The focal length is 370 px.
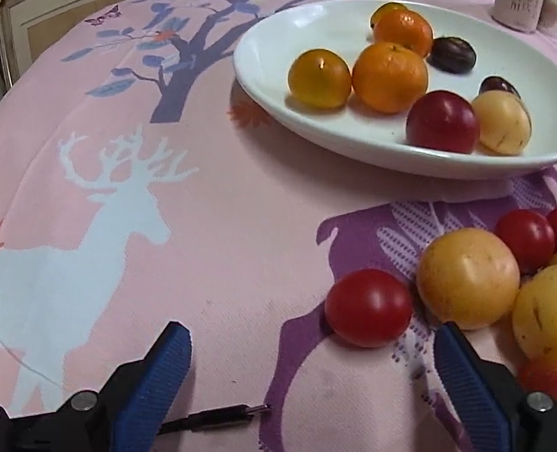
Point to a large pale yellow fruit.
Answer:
[468,279]

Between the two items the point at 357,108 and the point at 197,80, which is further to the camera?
the point at 197,80

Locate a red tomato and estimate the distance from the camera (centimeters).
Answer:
(369,308), 12.1 centimeters

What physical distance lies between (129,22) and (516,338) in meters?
0.516

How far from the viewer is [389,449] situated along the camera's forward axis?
0.351ft

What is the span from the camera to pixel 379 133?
20.1 cm

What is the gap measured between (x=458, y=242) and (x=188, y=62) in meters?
0.268

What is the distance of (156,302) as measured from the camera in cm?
15.1

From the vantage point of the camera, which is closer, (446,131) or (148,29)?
(446,131)

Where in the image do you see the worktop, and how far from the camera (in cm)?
(210, 270), 16.1 cm

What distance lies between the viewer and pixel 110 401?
2.94 inches

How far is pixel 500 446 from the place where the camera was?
2.26 inches

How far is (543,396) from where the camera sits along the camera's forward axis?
63mm

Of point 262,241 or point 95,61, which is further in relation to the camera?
point 95,61

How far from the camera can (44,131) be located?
240mm

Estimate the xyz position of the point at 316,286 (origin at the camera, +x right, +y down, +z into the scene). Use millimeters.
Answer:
(16, 26, 153)

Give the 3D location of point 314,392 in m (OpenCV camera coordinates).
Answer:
(0.012, 0.061, 0.124)

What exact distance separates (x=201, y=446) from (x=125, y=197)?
0.135 meters

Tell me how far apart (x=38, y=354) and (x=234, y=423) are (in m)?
0.097

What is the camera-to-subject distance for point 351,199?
0.594ft
